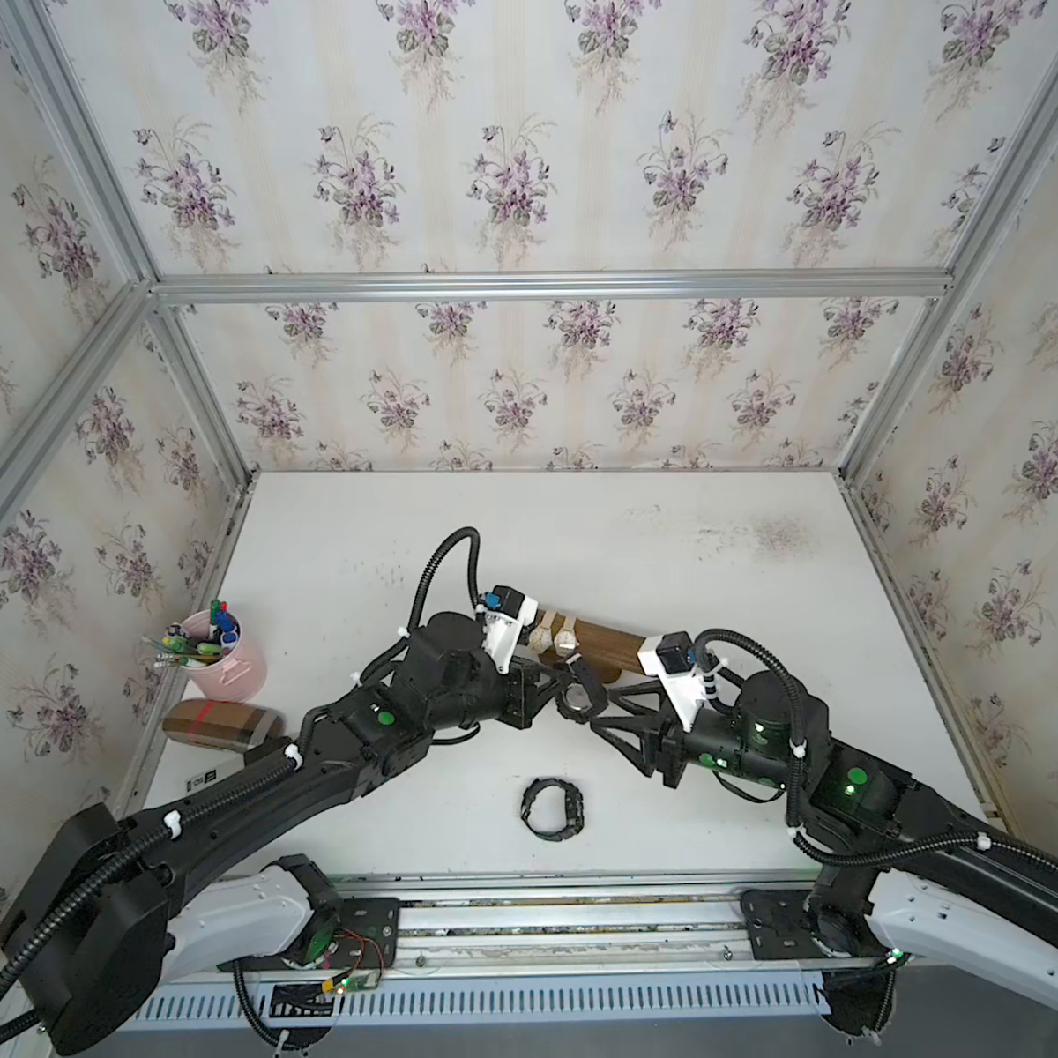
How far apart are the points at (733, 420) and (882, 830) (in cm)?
80.7
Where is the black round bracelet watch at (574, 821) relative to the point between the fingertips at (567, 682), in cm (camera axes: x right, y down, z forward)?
1.0, 17.3, 2.1
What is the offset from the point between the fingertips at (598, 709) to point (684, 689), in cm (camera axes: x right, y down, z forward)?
7.5, -4.0, -7.9
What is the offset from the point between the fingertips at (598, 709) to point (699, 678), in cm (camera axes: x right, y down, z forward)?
8.8, -5.2, -8.4
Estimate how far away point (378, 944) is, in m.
0.725
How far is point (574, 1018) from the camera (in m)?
0.702
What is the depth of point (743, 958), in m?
0.732
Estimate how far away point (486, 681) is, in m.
0.673
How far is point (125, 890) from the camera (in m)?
0.398
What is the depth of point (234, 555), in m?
1.097
